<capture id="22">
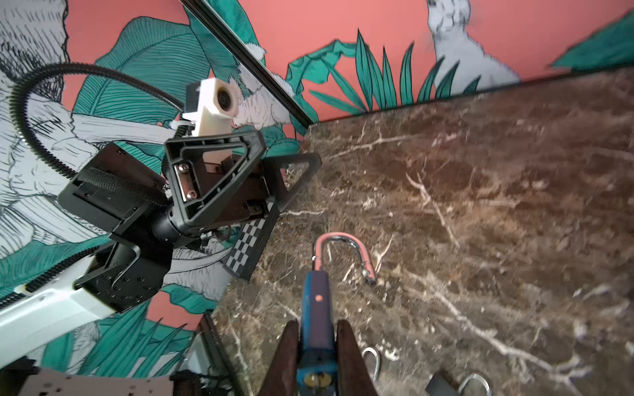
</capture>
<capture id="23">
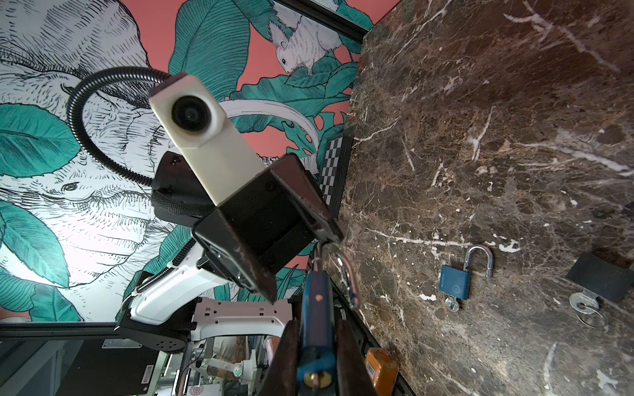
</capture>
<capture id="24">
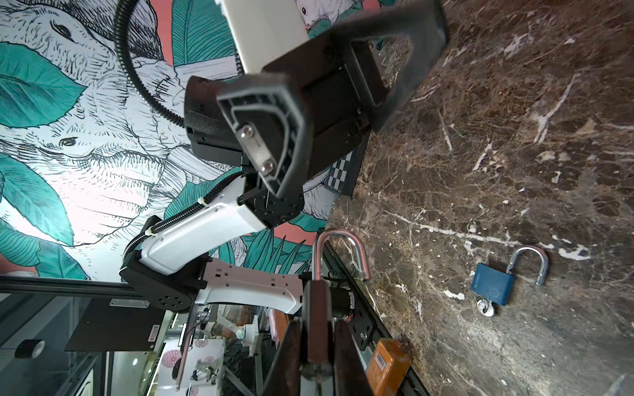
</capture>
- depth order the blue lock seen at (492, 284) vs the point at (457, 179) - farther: the point at (457, 179)
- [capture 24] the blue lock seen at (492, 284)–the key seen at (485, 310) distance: 0.033 m
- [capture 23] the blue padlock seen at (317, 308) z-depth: 0.087 m
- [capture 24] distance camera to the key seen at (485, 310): 0.270 m
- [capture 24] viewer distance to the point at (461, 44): 0.381 m
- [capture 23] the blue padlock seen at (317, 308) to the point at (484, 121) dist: 0.359 m
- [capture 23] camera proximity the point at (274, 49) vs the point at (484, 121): the point at (484, 121)
